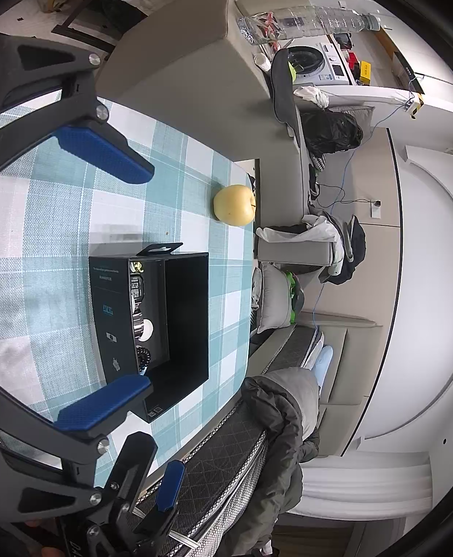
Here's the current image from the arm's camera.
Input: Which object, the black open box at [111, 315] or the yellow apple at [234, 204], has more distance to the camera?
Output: Looks like the yellow apple.
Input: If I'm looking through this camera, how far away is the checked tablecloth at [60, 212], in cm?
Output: The checked tablecloth at [60, 212] sits about 16.0 cm away.
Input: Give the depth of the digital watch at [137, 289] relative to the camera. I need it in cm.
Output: Roughly 24.0 cm from the viewpoint.
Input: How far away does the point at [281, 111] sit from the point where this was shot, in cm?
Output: Around 28.8 cm.
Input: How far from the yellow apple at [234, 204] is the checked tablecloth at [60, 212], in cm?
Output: Looks like 26.2 cm.
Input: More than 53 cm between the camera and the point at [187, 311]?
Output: No.
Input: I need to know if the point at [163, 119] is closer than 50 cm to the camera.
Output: Yes.
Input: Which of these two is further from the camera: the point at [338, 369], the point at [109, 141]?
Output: It would be the point at [338, 369].
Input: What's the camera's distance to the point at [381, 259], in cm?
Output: Roughly 163.9 cm from the viewpoint.
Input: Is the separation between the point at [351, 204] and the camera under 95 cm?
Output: No.
